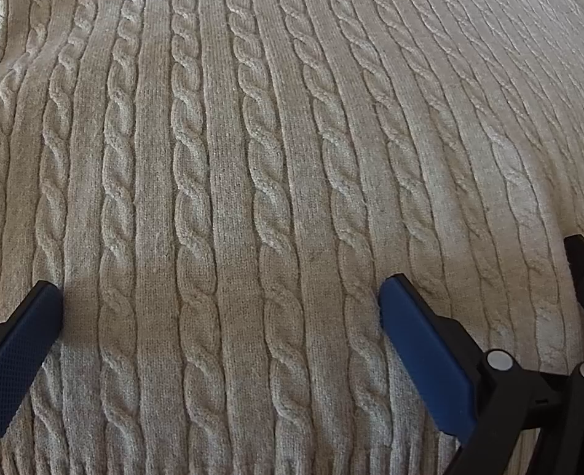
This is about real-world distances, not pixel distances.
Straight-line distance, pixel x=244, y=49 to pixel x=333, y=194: 71 mm.
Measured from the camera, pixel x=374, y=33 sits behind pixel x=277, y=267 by 44 mm.
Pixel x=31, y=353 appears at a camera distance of 78 mm.
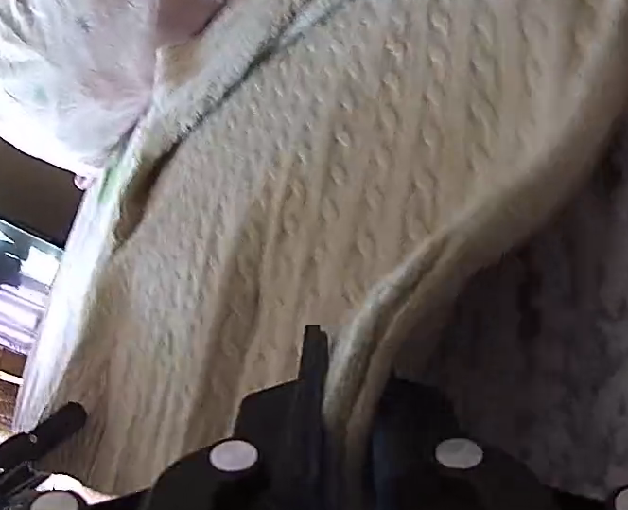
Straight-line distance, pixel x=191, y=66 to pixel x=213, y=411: 368 mm.
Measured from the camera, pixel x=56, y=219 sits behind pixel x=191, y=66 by 600 mm.
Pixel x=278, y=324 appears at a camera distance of 218 mm.
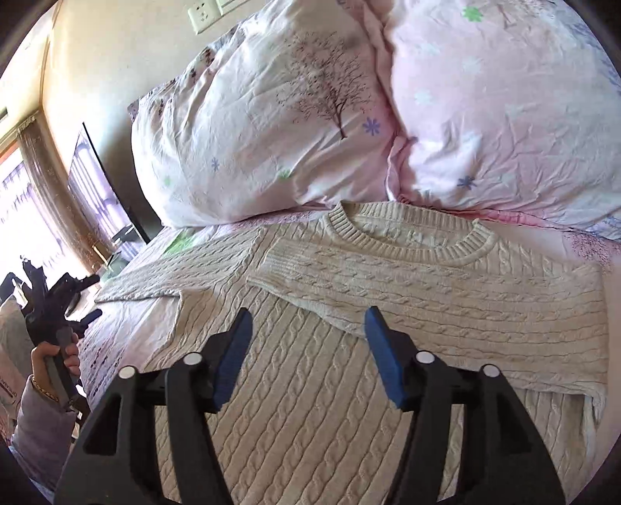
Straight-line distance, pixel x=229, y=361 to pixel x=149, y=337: 274 mm.
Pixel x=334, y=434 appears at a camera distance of 134 mm.
